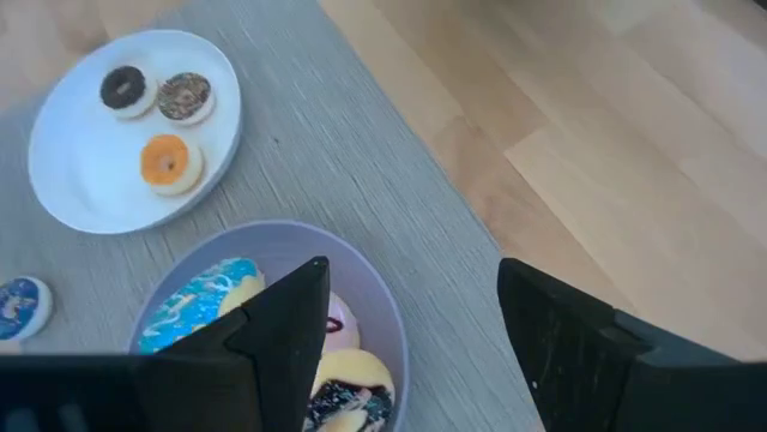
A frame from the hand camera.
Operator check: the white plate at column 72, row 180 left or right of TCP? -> left
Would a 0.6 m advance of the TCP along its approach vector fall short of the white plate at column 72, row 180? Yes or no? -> No
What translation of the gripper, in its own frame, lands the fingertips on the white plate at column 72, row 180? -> 0.292 m to the left, 0.035 m down, 0.240 m forward
